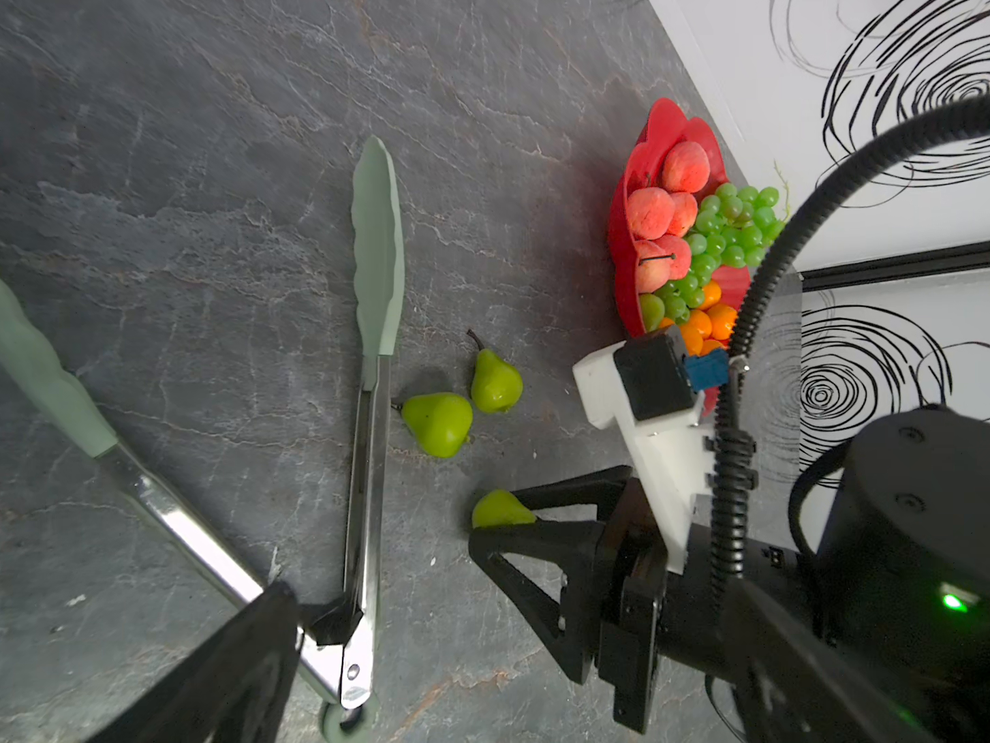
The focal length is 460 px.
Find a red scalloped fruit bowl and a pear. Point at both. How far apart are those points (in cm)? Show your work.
Red scalloped fruit bowl: at (669, 127), depth: about 39.6 cm
Pear: at (437, 414), depth: about 22.2 cm
Gap across the image: about 26.8 cm
Depth gap = 39.6 - 22.2 = 17.4 cm
Total distance = sqrt(gap across the image^2 + depth gap^2) = sqrt(26.8^2 + 17.4^2) = 32.0 cm
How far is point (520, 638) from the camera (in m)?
0.283
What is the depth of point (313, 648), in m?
0.179
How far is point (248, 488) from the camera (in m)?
0.184
